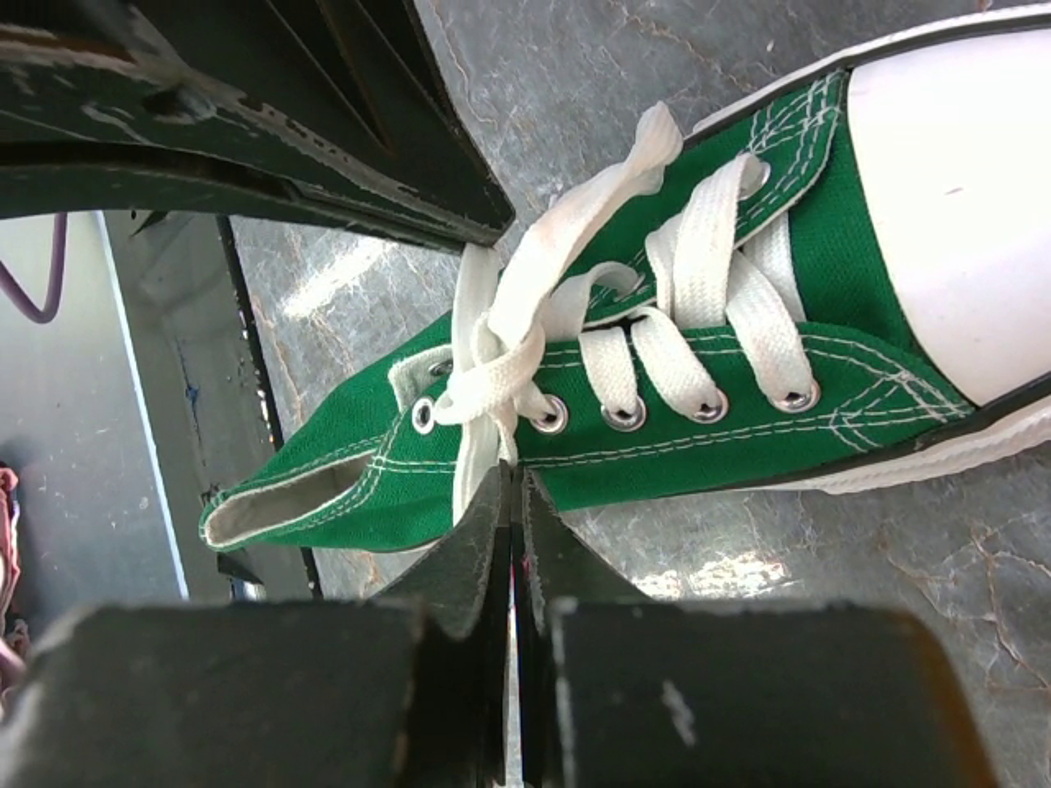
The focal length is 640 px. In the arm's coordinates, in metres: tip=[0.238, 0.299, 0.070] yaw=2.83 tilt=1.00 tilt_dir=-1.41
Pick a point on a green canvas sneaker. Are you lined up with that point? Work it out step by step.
Green canvas sneaker: pixel (797, 296)
Going straight down, the gripper lands at: (627, 458)
Error right in the image ~ 0.059 m
Error up in the image ~ 0.041 m
Image right, in the arm's axes = (cos(yaw), sin(yaw)) = (cos(2.83), sin(2.83)) = (-0.952, 0.307)
Image up, in the arm's axes = (-sin(yaw), cos(yaw)) = (-0.307, -0.952)
Move = error right * image right + error up * image up = 0.059 * (-0.952, 0.307) + 0.041 * (-0.307, -0.952) = (-0.069, -0.021) m
Target = tip + move = (0.238, 0.299) + (-0.069, -0.021) = (0.169, 0.278) m
Length of the move = sqrt((-0.069)**2 + (-0.021)**2) = 0.072 m
Lined up (within 0.02 m)? 0.072 >= 0.02, so no
